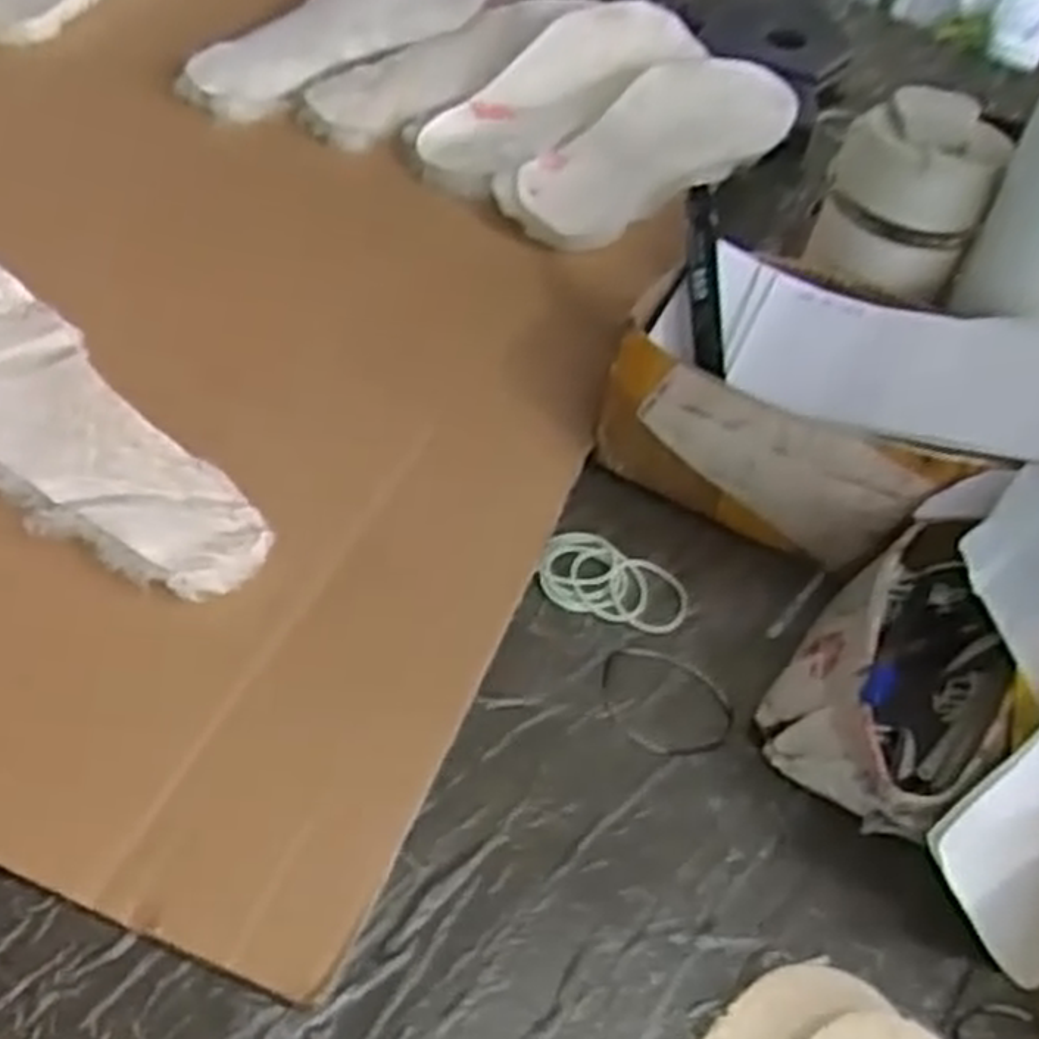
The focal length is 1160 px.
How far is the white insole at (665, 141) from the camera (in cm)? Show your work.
Opposite edges: (517, 222), (773, 73)
Actual size ≈ 20.0 cm
Size in pixels = √((773 − 517)² + (222 − 73)²) = 296 px
Distance = focal length × actual size ÷ size in pixels = 1160 × 20.0 ÷ 296 = 78.4 cm
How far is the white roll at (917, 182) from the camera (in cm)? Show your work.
Opposite edges: (952, 90), (858, 295)
Actual size ≈ 12.1 cm
Size in pixels = √((952 − 858)² + (295 − 90)²) = 226 px
Distance = focal length × actual size ÷ size in pixels = 1160 × 12.1 ÷ 226 = 62.1 cm
